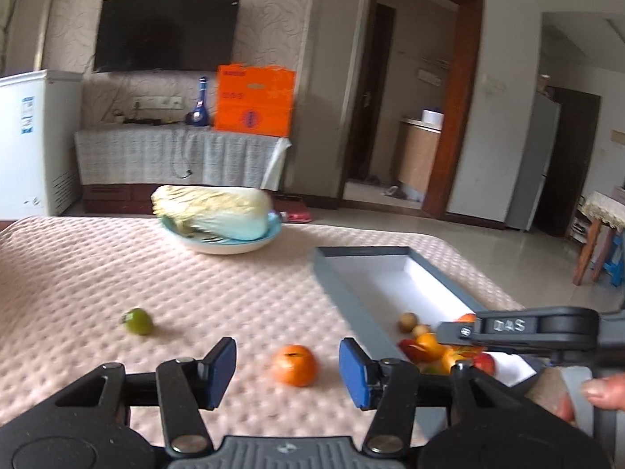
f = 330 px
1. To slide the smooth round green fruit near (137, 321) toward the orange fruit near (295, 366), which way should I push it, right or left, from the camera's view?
Right
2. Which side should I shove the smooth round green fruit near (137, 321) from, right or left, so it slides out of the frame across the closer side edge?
Right
